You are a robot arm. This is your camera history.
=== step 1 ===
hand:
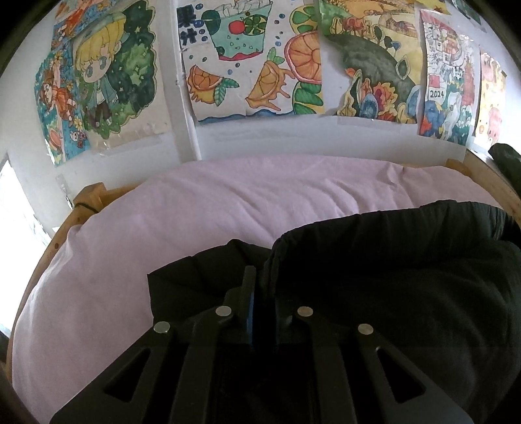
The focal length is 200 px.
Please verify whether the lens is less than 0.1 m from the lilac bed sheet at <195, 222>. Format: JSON {"result": false}
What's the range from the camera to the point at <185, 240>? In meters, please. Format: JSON {"result_m": 0.233}
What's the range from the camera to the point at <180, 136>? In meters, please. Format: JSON {"result_m": 0.397}
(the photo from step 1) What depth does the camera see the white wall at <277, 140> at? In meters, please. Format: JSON {"result_m": 0.411}
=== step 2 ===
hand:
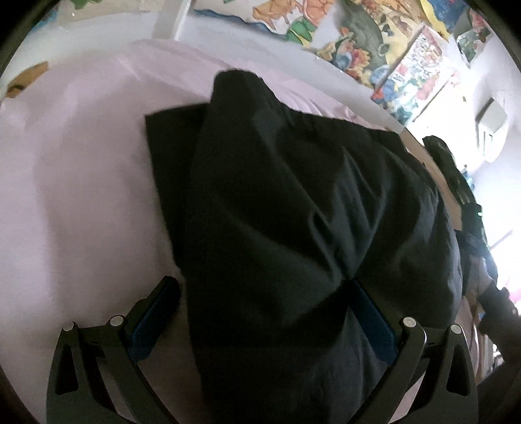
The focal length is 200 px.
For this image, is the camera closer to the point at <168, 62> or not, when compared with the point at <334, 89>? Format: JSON {"result": true}
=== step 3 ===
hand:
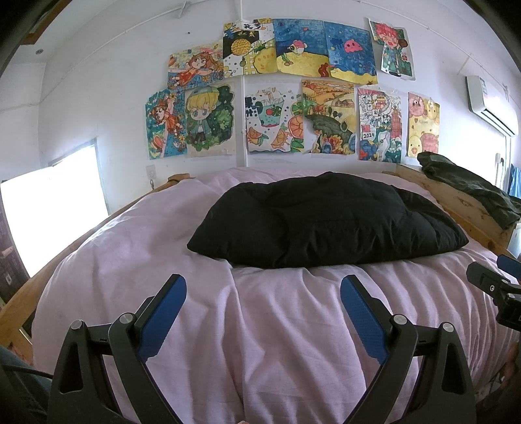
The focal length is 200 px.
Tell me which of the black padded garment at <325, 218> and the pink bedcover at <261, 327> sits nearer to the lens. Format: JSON {"result": "pink bedcover"}
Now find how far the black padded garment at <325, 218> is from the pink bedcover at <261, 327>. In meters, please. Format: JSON {"result_m": 0.176}
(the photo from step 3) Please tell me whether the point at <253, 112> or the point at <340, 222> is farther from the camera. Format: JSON {"result": "point at <253, 112>"}
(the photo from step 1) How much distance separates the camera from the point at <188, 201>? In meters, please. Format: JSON {"result_m": 0.278}
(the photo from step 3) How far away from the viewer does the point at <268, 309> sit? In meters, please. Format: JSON {"result_m": 0.194}
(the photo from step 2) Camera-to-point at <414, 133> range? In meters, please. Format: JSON {"result_m": 0.637}
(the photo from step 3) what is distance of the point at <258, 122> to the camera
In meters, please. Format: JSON {"result_m": 0.847}
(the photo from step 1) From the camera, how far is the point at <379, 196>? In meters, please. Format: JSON {"result_m": 0.315}
